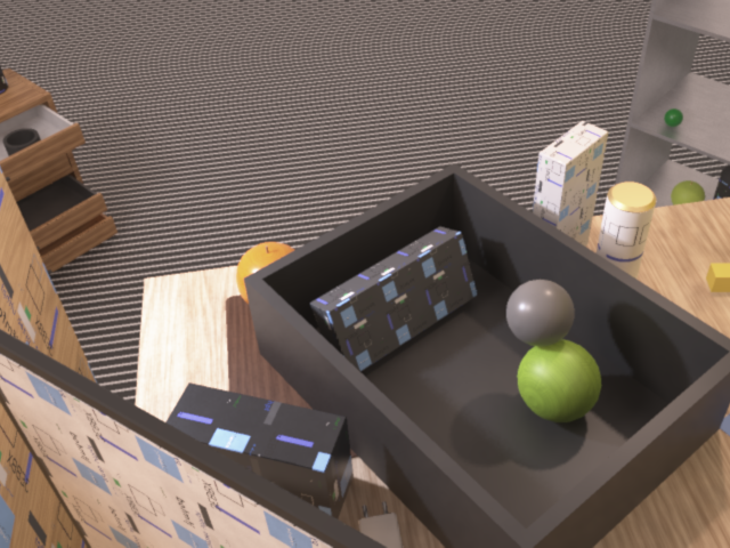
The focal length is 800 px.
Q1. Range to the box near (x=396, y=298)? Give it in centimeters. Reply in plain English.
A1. I'd estimate 87.9 centimeters.

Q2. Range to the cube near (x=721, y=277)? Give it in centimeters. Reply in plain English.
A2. I'd estimate 93.9 centimeters.

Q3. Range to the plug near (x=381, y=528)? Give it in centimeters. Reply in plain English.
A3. I'd estimate 73.7 centimeters.

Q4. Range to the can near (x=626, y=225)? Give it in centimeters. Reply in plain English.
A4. I'd estimate 88.5 centimeters.

